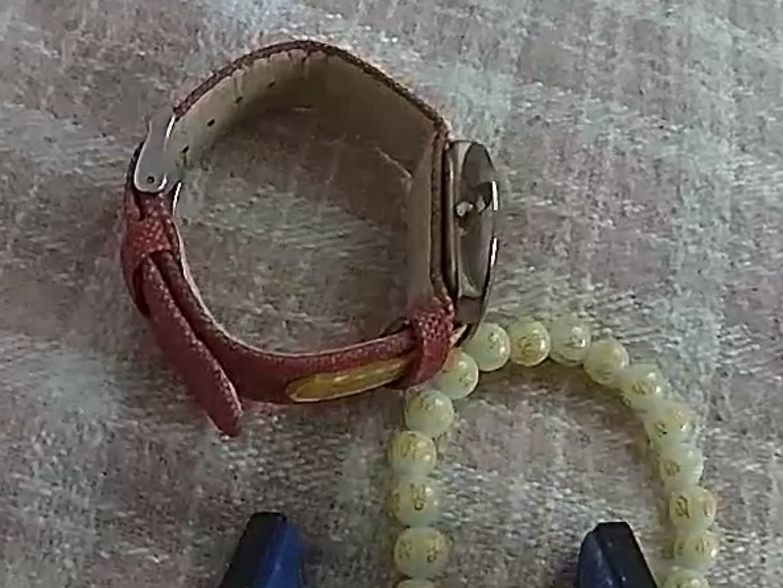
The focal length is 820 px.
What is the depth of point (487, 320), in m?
0.13
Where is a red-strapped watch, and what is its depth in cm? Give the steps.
Pixel: (454, 201)
Opposite edges: (126, 275), (493, 171)
Size in pixels = √((493 − 126)² + (275 − 171)²) = 381 px
Actual size ≈ 5.6 cm
Distance from the camera = focal length × actual size / size in pixels = 820 × 5.6 / 381 = 12.1 cm
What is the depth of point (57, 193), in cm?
12.5
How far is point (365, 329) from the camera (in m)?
0.13
